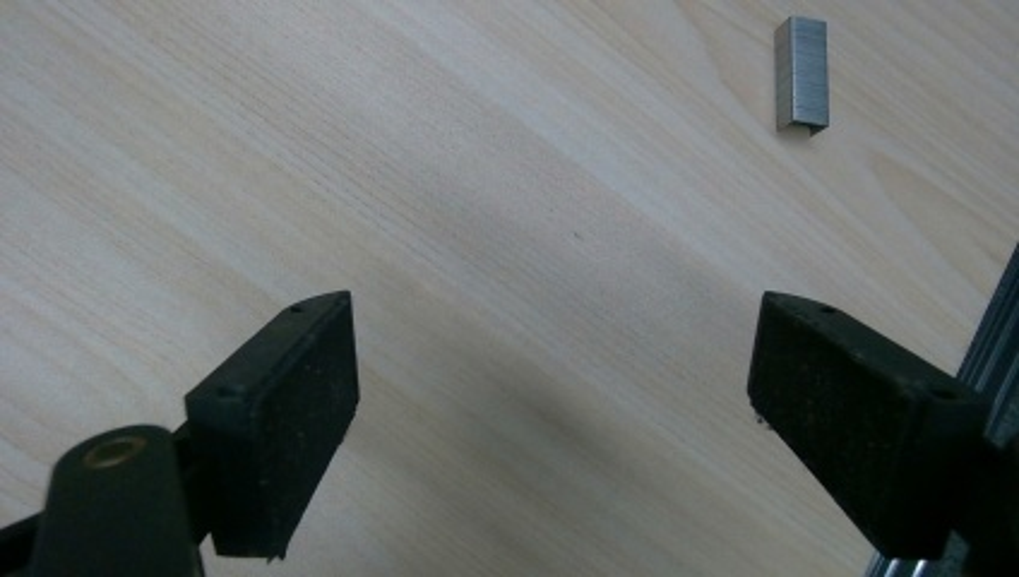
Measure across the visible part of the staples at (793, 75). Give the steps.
Physical size ≈ 1.5 cm
Edges: (775, 75), (827, 75)
Apparent size = 827 − 775 = 52 px
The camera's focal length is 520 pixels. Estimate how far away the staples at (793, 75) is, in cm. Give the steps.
Distance from the camera = focal length × physical size / apparent size = 520 × 1.5 / 52 = 15.0 cm
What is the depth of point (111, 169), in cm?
13.4
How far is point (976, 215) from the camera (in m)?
0.173
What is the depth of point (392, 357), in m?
0.138
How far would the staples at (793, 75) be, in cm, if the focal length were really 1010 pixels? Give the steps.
Distance from the camera = focal length × physical size / apparent size = 1010 × 1.5 / 52 = 29.1 cm
